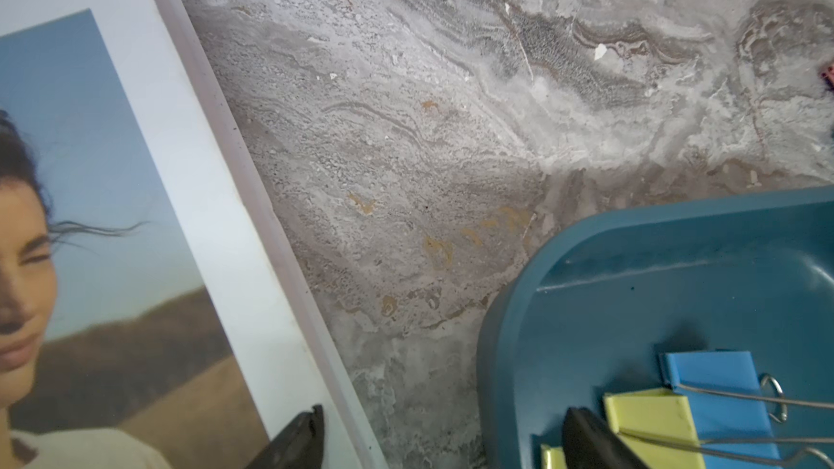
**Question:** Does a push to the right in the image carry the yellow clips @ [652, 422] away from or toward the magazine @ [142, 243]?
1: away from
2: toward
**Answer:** 1

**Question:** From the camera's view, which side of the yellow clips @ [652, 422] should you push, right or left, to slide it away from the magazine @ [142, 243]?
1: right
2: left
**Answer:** 2

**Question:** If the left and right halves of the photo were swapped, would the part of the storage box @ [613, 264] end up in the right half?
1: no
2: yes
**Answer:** 1

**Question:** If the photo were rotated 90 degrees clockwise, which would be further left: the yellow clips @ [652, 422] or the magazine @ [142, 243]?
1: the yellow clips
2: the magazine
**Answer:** 1

